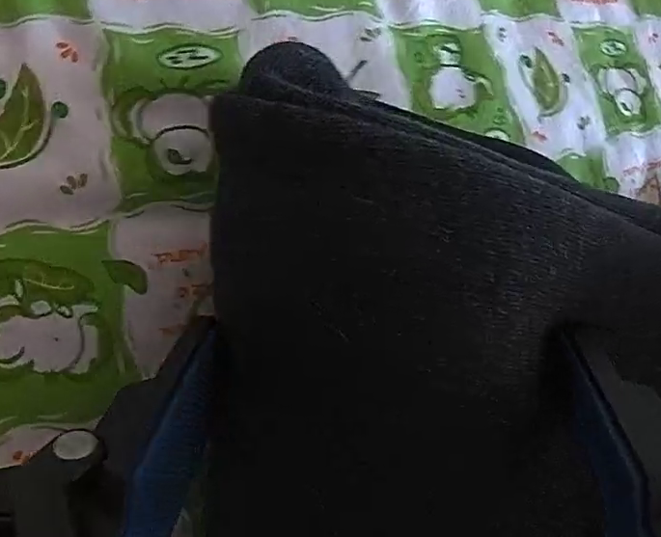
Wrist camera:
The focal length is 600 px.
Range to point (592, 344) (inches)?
4.1 inches.
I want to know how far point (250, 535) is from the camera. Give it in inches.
4.4 inches.
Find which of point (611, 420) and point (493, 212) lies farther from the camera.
Point (493, 212).
